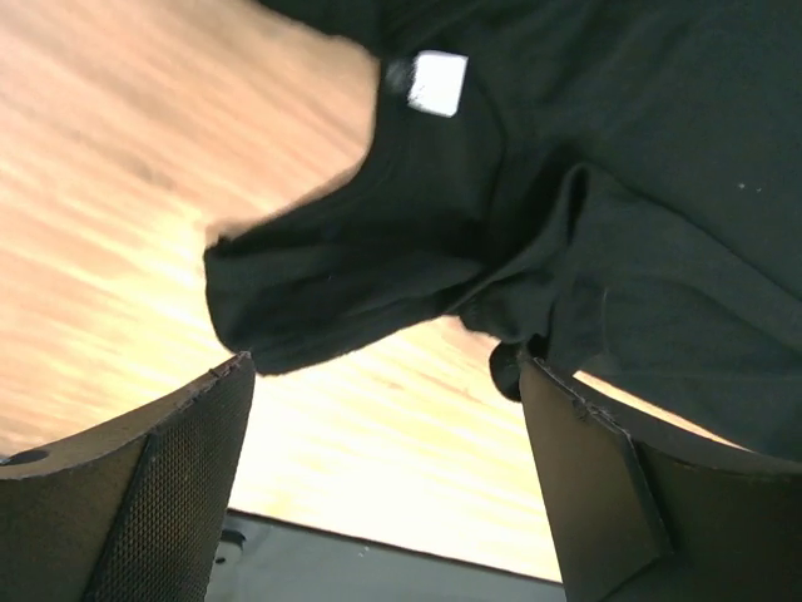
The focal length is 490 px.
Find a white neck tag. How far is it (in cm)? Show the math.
Position in the image: (437, 84)
Edge pixels: (431, 113), (443, 52)
Apparent span = √((443 - 431)² + (113 - 52)²) = 62 px
Real span ≈ 2.3 cm
Depth = focal length · real span / apparent span = 490 · 2.3 / 62 = 18.2 cm
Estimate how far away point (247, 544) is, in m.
0.30
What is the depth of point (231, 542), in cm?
28.7
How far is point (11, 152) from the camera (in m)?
0.17
